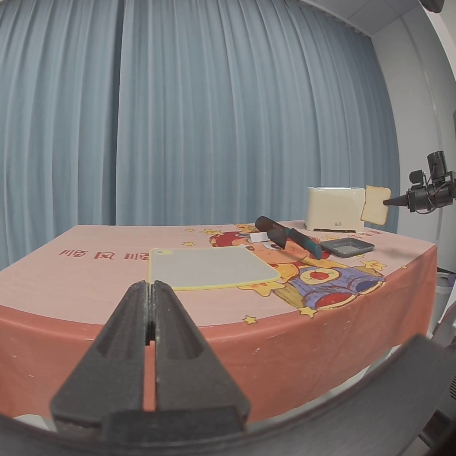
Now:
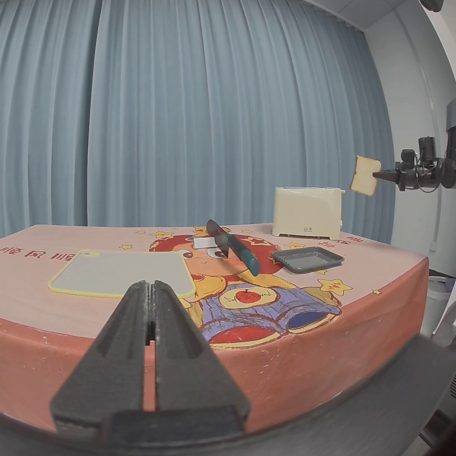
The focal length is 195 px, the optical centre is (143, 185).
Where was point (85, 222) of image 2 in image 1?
[113, 222]
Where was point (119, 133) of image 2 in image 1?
[147, 133]
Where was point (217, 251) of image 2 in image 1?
[272, 244]
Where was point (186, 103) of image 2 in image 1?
[211, 106]
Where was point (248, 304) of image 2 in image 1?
[323, 280]
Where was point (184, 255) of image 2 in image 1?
[247, 248]
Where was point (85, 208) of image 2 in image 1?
[113, 208]
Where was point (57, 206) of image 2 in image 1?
[83, 206]
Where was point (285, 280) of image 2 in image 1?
[338, 262]
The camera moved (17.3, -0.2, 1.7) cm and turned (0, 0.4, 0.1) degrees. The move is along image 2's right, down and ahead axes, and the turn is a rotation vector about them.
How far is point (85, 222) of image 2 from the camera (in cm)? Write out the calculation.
Match in image 1: (113, 222)
Lens distortion: small
Without the rotation = (113, 222) rotated by (0, -0.4, -0.1) degrees = (112, 222)
Disparity in x = 112 - 85 = 27 px
Pixels from centre = 112 - 143 = -31 px
Depth = (focal length * move right - pixels from centre * move ahead) / disparity = (195 * 17.3 - (-31) * 1.7) / 27 = (3373.5 - (-52.7)) / 27 = 3426.2 / 27 = 126.9 cm
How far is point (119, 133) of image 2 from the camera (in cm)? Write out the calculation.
Match in image 1: (147, 133)
Lens distortion: small
Without the rotation = (147, 133) rotated by (0, -0.4, -0.1) degrees = (146, 133)
Disparity in x = 146 - 119 = 27 px
Pixels from centre = 146 - 143 = 3 px
Depth = (focal length * move right - pixels from centre * move ahead) / disparity = (195 * 17.3 - 3 * 1.7) / 27 = (3373.5 - 5.1) / 27 = 3368.4 / 27 = 124.8 cm
